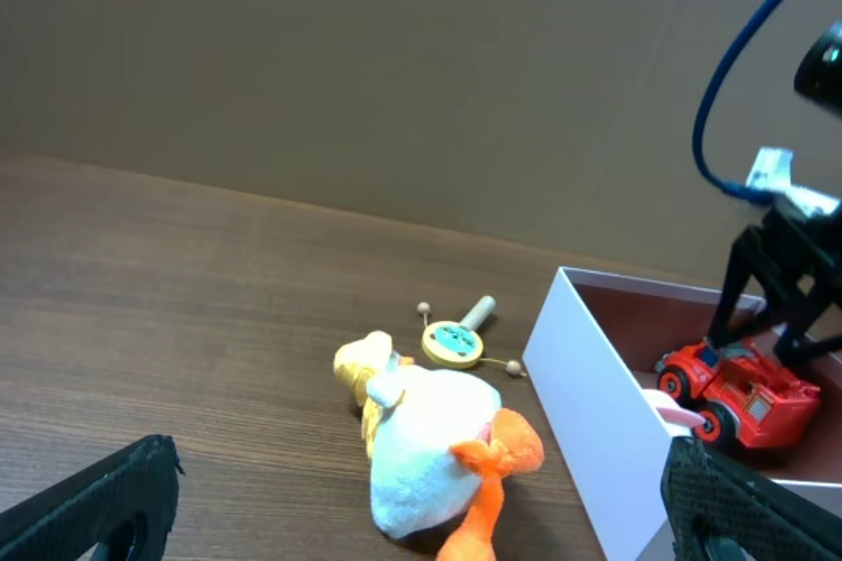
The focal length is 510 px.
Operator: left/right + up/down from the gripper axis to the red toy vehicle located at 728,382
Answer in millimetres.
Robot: The sideways and vertical offset from the gripper's axis to the red toy vehicle located at 728,382 is 227 millimetres to the right and 160 millimetres down.
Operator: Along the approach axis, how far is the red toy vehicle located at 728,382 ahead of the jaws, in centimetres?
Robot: Around 23.2 centimetres to go.
